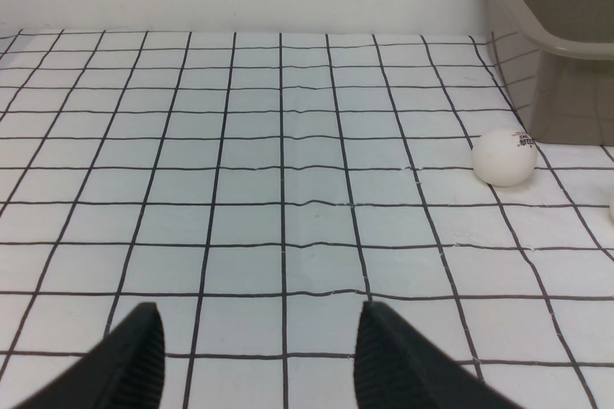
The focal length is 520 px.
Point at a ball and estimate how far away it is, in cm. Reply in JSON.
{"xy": [505, 149], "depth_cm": 33.8}
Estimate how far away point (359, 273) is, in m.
0.306
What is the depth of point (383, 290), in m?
0.296
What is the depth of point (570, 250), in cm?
31.5
